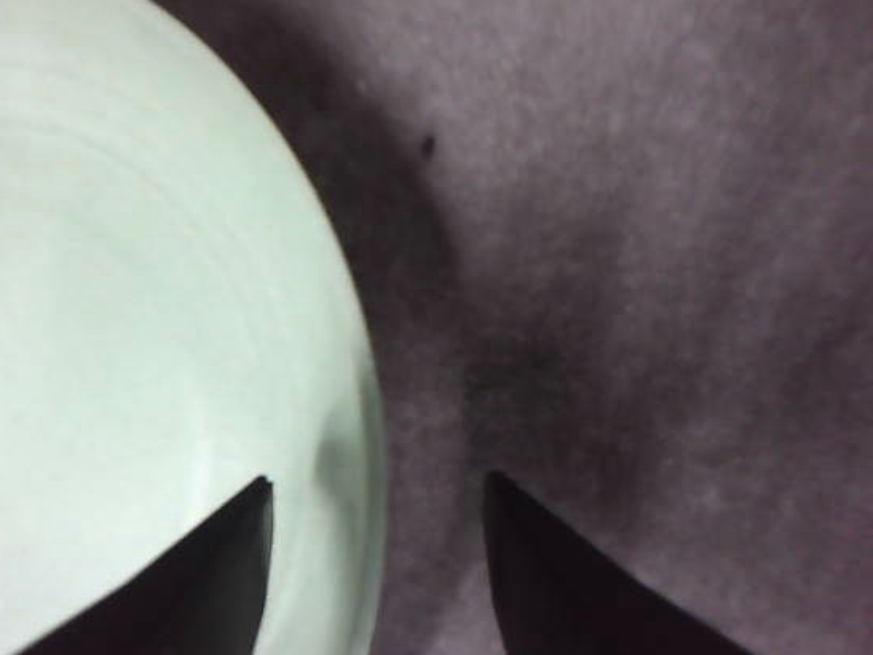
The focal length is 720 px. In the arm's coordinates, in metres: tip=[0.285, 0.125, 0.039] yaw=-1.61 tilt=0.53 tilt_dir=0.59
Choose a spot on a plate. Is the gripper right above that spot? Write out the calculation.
Plate: pixel (109, 318)
Going straight down, the gripper lands at: (380, 498)
Offset right in the image ≈ -0.062 m
Offset up in the image ≈ 0.032 m
Image right, in the arm's axes = (cos(yaw), sin(yaw)) = (cos(-1.61), sin(-1.61)) = (-0.039, -0.999)
Image up, in the arm's axes = (-sin(yaw), cos(yaw)) = (0.999, -0.039)
Move = offset right × image right + offset up × image up = -0.062 × (-0.039, -0.999) + 0.032 × (0.999, -0.039) = (0.034, 0.061) m
New position = tip + move = (0.285, 0.125) + (0.034, 0.061) = (0.319, 0.186) m
Length of the move = √(0.034² + 0.061²) = 0.070 m
Lined up (within 0.02 m)? 0.070 ≥ 0.02, so no
